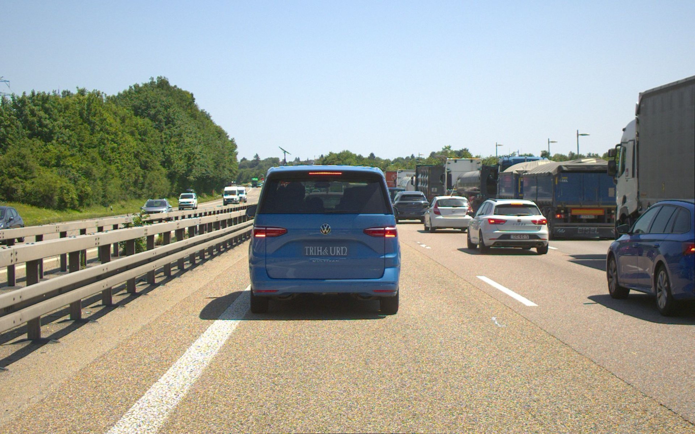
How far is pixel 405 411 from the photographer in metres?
8.94

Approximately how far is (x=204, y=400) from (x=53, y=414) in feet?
3.90

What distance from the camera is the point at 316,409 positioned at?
890 cm

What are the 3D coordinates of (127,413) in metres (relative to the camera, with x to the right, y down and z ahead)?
(-1.56, 1.43, 8.87)

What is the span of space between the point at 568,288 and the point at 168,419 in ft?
42.6

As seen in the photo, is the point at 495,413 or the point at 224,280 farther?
the point at 224,280

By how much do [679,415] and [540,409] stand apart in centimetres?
98

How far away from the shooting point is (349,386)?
1002 cm

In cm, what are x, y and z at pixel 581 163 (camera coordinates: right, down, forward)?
(827, -172, 4344)

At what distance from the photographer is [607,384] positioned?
10237mm

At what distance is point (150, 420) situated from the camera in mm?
8515

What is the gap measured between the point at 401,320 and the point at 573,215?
92.3 feet

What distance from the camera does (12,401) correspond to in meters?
9.31

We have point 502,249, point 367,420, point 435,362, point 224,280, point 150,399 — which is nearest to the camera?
point 367,420

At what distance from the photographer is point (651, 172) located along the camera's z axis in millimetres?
29476

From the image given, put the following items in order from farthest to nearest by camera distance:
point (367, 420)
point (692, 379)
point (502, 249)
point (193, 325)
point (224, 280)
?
point (502, 249), point (224, 280), point (193, 325), point (692, 379), point (367, 420)

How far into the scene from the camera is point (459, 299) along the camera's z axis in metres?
18.6

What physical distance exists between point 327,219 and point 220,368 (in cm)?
394

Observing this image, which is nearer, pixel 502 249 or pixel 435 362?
pixel 435 362

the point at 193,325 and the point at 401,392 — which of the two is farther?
the point at 193,325

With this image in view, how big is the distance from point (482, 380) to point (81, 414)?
3.42 meters

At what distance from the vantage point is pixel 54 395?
378 inches

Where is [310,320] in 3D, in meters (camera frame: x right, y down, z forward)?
(-0.43, 1.32, 15.34)
